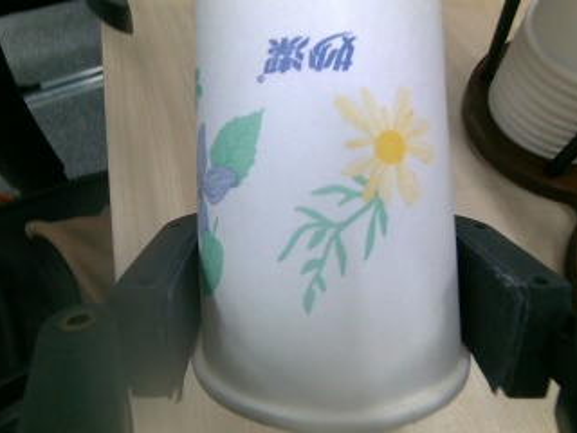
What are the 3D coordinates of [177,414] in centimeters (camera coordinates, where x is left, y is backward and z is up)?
(4.6, -16.0, -8.1)

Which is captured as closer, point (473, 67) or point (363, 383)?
point (363, 383)

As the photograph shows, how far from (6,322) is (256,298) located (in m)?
0.25

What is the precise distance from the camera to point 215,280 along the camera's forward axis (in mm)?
67

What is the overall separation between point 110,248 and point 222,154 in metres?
0.26

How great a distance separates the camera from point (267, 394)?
63mm

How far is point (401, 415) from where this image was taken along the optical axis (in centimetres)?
6.1

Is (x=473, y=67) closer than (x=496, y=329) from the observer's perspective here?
No

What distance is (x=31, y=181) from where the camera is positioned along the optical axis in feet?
1.44

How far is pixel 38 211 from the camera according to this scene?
0.39 metres

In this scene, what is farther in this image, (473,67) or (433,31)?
(473,67)

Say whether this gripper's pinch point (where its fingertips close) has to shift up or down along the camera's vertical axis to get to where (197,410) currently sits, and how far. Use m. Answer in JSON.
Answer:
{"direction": "down", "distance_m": 0.073}

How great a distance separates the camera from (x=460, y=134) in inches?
8.24

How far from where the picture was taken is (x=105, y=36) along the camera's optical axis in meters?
0.28

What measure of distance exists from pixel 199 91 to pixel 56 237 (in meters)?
0.28

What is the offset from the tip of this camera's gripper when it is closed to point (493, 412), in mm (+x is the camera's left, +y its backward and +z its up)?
(-70, -37, -69)

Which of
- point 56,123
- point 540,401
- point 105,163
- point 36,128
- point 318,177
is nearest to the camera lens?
point 318,177

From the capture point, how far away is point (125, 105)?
247mm

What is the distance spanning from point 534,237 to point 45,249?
317 millimetres

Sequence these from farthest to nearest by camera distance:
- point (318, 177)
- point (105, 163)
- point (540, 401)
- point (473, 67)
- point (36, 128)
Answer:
point (105, 163) > point (36, 128) > point (473, 67) > point (540, 401) > point (318, 177)

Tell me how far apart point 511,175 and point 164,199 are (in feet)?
0.58

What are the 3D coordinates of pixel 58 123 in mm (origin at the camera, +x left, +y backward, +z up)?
(696, -1181, 281)

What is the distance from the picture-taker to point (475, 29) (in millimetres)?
245

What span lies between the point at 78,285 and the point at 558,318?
28.0cm

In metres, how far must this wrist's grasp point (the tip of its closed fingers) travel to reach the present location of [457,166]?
0.12

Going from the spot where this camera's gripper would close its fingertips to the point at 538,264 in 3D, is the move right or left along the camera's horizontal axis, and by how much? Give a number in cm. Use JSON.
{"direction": "right", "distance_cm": 3.4}

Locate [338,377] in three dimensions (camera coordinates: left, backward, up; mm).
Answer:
(-8, -60, -25)
